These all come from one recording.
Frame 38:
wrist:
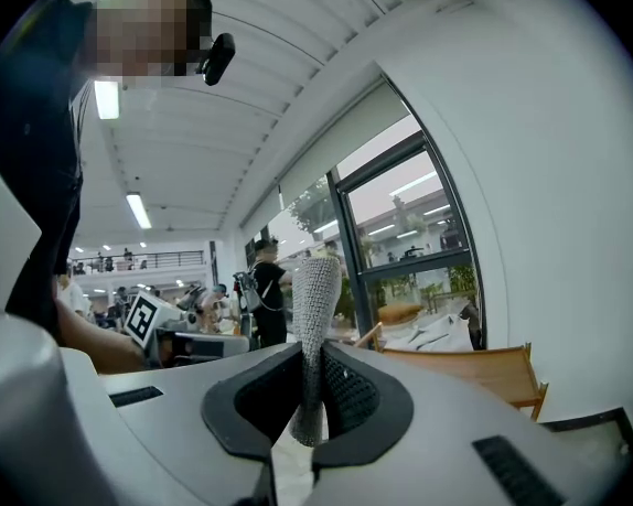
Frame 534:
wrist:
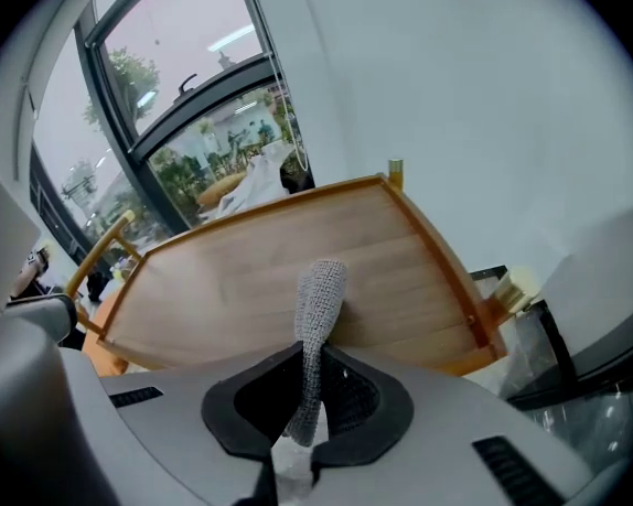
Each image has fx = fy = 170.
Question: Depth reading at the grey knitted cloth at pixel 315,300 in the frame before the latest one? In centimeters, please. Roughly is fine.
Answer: 10 cm

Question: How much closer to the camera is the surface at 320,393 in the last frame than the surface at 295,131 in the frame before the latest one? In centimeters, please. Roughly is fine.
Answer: 142 cm

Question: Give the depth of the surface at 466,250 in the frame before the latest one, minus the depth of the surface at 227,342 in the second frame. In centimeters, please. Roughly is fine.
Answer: 65 cm

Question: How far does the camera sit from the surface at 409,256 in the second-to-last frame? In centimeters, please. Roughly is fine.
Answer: 110 cm

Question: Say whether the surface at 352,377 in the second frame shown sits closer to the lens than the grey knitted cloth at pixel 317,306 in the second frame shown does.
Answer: yes

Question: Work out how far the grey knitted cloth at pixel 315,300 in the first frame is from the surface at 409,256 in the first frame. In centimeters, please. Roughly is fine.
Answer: 120 cm

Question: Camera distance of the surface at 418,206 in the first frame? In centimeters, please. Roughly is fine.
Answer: 103 cm

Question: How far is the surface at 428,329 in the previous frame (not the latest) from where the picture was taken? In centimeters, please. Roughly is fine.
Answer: 92 cm

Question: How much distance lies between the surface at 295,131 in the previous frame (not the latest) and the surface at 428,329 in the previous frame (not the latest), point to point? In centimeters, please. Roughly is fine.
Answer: 208 cm

